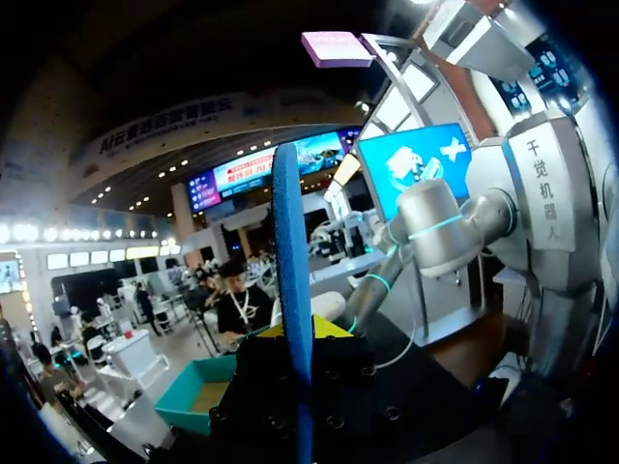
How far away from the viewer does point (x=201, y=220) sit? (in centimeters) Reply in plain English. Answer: From the viewpoint of this photo, point (x=201, y=220) is 607.9 cm away.
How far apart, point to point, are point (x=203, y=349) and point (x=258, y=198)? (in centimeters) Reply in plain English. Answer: Between point (x=203, y=349) and point (x=258, y=198), the distance is 476.4 cm.
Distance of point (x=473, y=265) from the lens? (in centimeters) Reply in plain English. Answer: The distance between the lens and point (x=473, y=265) is 148.6 cm.
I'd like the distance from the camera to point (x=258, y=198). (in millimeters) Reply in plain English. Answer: Looking through the camera, point (x=258, y=198) is about 6321 mm away.
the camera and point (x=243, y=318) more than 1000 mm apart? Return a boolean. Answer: True
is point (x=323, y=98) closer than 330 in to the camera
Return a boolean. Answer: True
